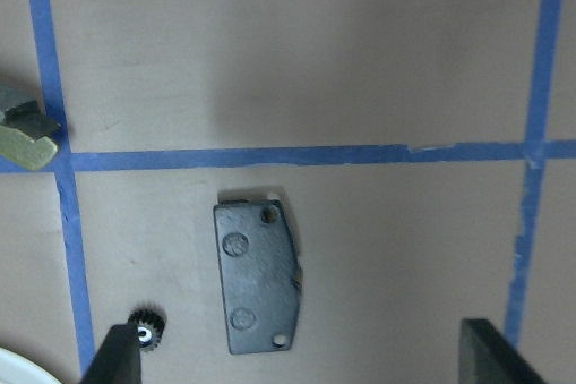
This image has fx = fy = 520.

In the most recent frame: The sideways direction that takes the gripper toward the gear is left.
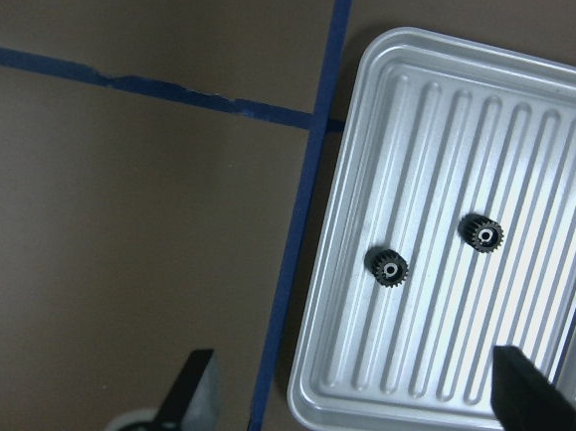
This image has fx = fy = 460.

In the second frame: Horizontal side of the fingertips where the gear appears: right
